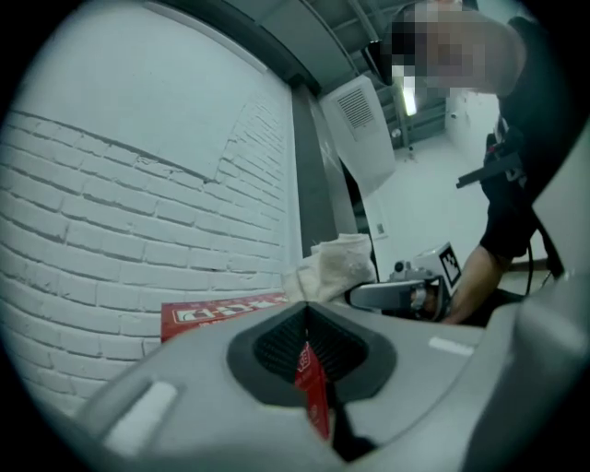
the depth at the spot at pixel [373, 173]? About 110.0 inches.
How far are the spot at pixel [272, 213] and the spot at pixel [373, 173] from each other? About 121.4 inches.
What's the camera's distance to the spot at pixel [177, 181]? About 13.6 inches.
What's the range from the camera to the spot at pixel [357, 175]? About 112.5 inches.
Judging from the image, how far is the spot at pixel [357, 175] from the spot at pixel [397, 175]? About 38.1 inches.
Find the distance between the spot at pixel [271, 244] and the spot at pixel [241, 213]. About 7.3 inches.
